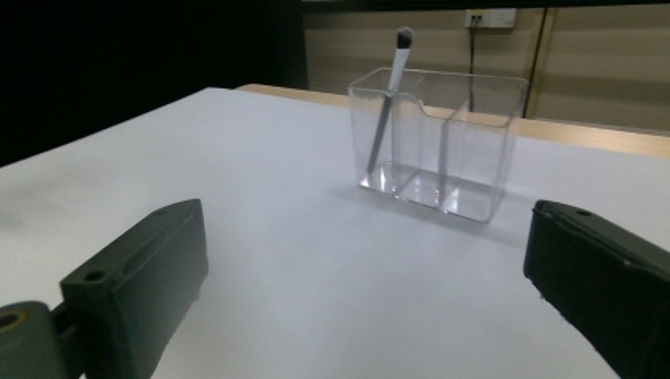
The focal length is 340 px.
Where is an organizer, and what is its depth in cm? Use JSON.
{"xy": [433, 153], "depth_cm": 26.9}
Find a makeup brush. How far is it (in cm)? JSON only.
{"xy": [403, 43], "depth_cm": 23.2}
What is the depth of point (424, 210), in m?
0.30
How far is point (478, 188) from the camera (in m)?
0.26
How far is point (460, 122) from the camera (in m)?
0.24
